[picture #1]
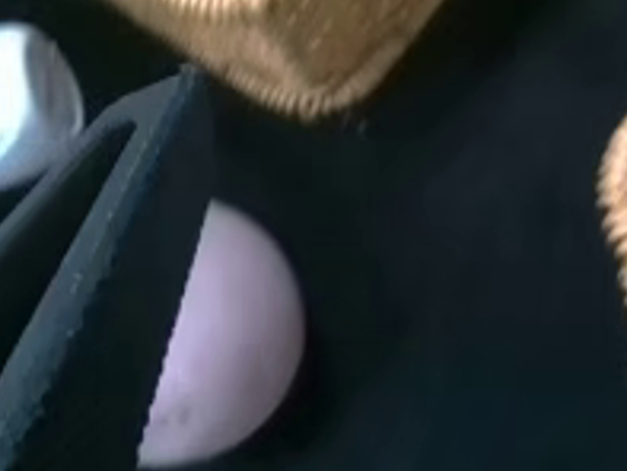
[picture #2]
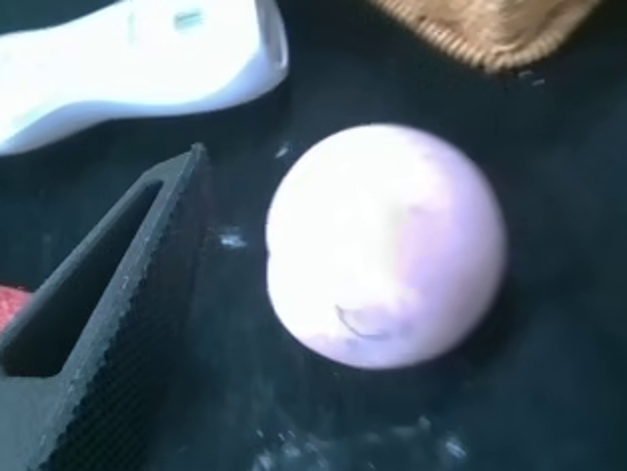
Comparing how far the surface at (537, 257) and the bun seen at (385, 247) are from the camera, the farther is the surface at (537, 257).
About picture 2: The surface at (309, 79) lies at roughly 23.9 centimetres from the camera.
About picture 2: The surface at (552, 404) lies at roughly 18.3 centimetres from the camera.
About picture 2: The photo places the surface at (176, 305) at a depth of 11.0 centimetres.
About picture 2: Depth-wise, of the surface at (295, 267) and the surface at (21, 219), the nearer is the surface at (295, 267).
